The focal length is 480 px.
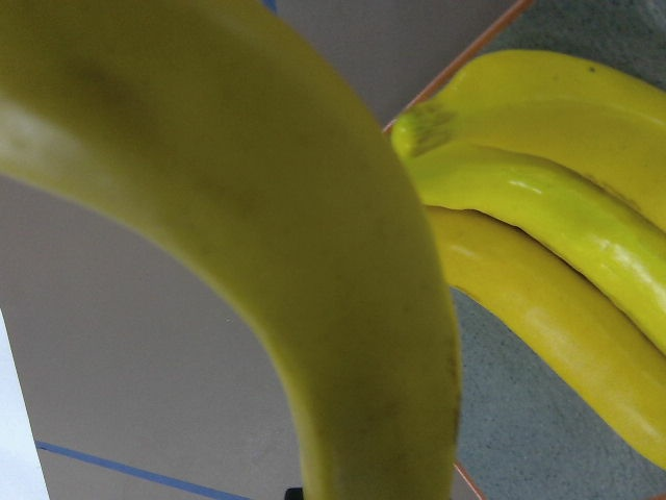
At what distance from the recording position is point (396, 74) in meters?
0.284

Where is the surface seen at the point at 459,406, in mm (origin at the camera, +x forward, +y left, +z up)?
(116, -30, -37)

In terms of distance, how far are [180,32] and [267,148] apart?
2.3cm

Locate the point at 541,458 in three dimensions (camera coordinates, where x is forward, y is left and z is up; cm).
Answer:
(24.0, -10.4, -10.3)

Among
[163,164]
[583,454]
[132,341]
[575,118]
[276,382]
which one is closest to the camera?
[163,164]

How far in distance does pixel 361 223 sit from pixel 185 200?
0.106ft

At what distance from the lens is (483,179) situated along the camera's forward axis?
200 mm

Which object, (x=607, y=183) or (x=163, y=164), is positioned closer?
(x=163, y=164)

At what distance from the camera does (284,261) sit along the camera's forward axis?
90mm

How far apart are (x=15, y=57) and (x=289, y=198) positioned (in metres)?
0.048

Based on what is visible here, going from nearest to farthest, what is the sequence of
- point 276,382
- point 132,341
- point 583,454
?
point 583,454, point 276,382, point 132,341

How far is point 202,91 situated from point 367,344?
5.7 centimetres

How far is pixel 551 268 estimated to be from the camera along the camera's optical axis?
208 millimetres

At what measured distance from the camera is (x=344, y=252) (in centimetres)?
9.2

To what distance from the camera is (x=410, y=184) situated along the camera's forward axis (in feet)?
0.338

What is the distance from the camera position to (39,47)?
0.075 meters

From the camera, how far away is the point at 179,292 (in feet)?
1.323

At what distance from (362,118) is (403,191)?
17mm

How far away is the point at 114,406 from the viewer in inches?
18.84

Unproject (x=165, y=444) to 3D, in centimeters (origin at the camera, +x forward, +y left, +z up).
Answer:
(45.5, 15.8, -18.1)

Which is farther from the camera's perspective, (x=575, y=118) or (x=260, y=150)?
(x=575, y=118)

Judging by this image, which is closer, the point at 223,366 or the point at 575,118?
the point at 575,118

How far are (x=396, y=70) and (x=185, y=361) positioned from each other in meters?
0.294
